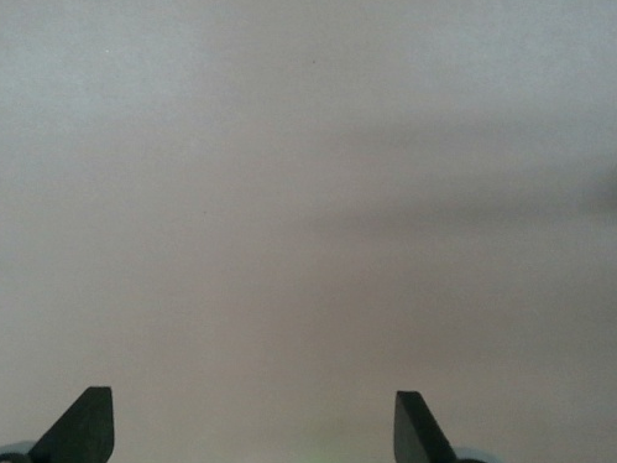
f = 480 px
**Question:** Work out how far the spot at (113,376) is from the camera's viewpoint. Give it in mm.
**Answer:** 643 mm.

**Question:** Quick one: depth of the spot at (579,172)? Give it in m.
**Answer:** 0.630 m.

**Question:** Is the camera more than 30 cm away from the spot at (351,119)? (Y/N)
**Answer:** Y.

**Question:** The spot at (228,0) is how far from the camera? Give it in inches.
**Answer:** 20.9 in.

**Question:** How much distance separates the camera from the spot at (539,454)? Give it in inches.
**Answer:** 29.5 in.

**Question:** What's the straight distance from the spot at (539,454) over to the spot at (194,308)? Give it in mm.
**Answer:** 577 mm.

